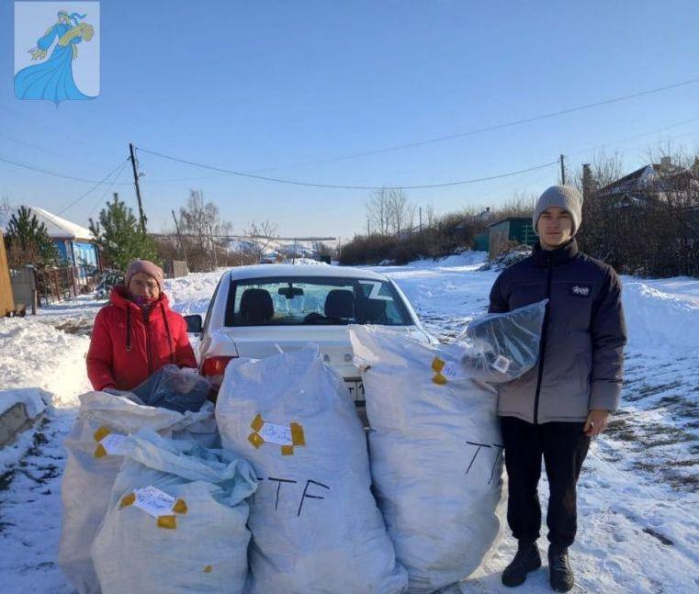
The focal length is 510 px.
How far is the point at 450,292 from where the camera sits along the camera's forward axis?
15906 mm

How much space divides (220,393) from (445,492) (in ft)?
3.77

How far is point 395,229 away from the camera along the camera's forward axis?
211ft

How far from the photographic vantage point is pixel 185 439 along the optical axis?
2.43 m

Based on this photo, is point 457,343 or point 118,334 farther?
point 118,334

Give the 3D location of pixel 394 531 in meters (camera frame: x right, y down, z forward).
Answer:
(0.20, 1.07, 2.33)

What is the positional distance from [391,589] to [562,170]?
34.0m

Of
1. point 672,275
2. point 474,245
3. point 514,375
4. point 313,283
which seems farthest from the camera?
point 474,245

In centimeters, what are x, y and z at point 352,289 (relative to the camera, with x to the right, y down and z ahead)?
(2, -6, 426)

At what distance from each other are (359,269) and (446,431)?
274cm

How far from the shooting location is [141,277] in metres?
3.04

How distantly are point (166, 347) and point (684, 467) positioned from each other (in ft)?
11.8

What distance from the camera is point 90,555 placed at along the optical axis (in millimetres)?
2275

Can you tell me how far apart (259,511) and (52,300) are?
1972cm

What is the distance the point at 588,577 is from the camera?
244 centimetres

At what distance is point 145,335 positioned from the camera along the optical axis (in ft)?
9.98

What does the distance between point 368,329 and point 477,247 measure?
136 ft

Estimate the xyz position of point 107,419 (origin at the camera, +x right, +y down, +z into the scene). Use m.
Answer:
(-1.12, 0.56, 2.36)

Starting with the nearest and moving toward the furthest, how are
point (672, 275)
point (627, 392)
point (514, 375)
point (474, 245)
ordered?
point (514, 375)
point (627, 392)
point (672, 275)
point (474, 245)

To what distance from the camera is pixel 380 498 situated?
242 centimetres

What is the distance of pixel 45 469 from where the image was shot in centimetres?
381

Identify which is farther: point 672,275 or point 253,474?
point 672,275

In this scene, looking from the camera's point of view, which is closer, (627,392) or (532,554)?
(532,554)
